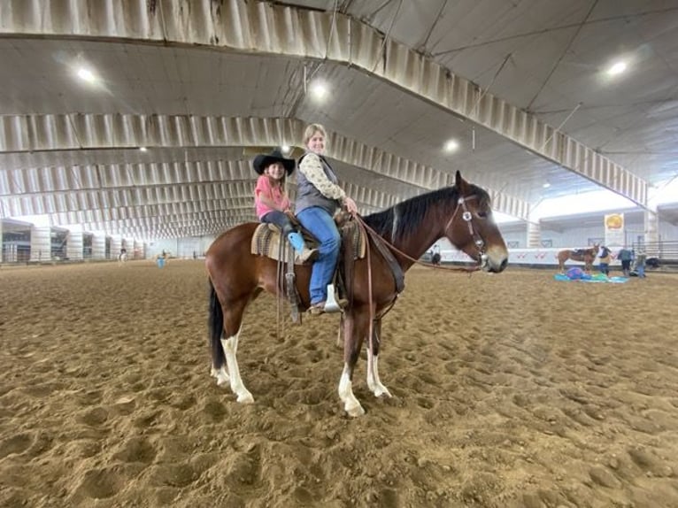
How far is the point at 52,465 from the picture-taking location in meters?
1.76

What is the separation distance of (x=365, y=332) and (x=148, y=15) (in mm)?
6724

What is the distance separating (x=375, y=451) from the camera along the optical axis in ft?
6.26

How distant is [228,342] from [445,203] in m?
2.31

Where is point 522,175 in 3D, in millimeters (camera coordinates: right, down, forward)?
(11148, -4755, 18344)

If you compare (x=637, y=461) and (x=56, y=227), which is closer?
(x=637, y=461)

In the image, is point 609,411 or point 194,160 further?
point 194,160

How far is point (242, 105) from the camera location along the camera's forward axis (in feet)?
33.4

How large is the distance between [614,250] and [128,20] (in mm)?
23561

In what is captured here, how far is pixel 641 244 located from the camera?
2027 cm

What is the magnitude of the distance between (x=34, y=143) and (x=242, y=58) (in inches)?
332

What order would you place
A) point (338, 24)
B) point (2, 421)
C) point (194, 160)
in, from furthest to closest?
1. point (194, 160)
2. point (338, 24)
3. point (2, 421)

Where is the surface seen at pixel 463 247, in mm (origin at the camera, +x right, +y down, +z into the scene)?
(1079, -58, 2623)

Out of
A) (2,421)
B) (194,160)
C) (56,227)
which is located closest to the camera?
(2,421)

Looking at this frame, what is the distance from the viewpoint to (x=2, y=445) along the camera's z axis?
1.92 meters

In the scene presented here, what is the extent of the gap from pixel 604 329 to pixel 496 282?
23.6 ft

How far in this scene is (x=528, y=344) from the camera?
4.13 meters

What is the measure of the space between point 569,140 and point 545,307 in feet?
32.1

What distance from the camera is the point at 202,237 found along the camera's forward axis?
63.3 meters

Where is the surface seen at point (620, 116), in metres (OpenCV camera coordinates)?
(10.14, -4.97, 10.91)

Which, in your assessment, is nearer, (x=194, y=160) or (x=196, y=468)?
(x=196, y=468)

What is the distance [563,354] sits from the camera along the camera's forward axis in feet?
12.2

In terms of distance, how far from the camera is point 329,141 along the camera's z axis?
1326 centimetres
